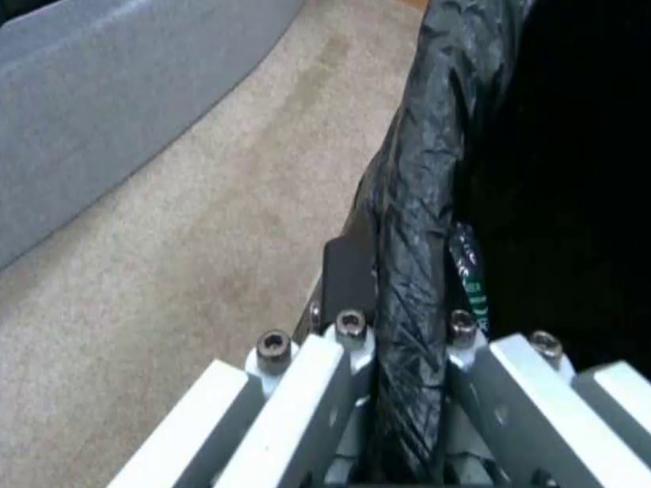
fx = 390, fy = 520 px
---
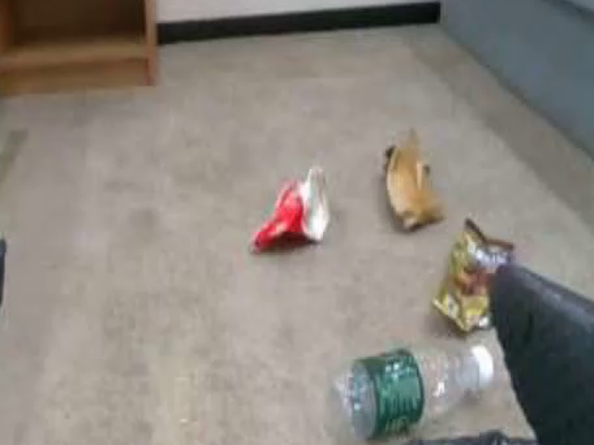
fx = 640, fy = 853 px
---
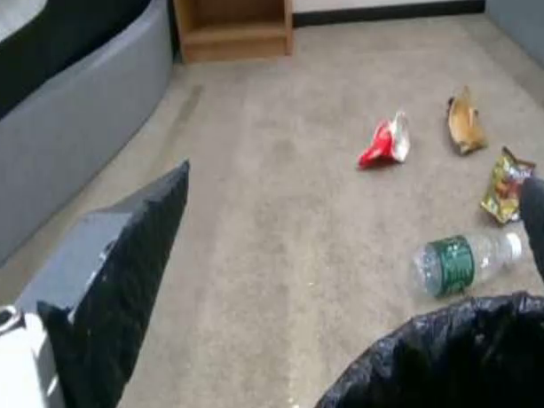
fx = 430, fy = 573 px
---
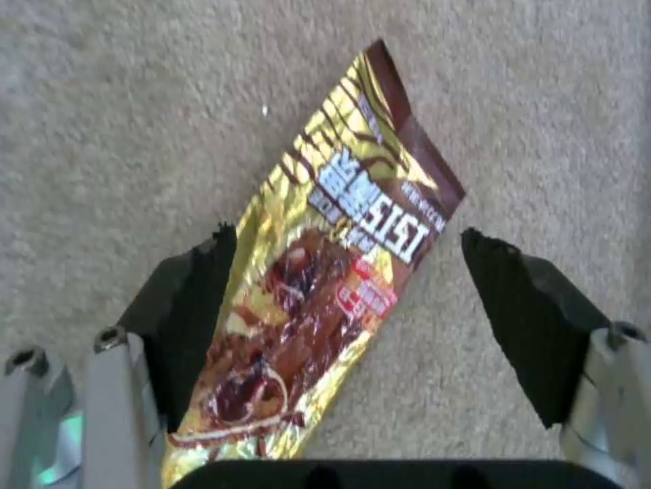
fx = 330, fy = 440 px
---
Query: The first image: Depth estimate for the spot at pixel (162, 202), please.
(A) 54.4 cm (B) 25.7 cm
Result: A
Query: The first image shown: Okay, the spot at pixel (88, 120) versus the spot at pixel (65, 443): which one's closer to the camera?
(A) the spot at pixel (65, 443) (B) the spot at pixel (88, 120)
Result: A
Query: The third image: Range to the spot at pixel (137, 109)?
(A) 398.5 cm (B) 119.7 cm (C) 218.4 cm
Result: B
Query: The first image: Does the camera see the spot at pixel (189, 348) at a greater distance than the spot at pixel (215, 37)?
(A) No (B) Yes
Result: A
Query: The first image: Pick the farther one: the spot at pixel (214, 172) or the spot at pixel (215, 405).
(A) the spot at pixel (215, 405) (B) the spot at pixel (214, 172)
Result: B
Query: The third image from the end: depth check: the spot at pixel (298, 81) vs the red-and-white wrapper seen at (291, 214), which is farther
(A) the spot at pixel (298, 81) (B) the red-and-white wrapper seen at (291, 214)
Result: A
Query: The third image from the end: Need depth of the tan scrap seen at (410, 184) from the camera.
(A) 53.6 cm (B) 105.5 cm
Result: B
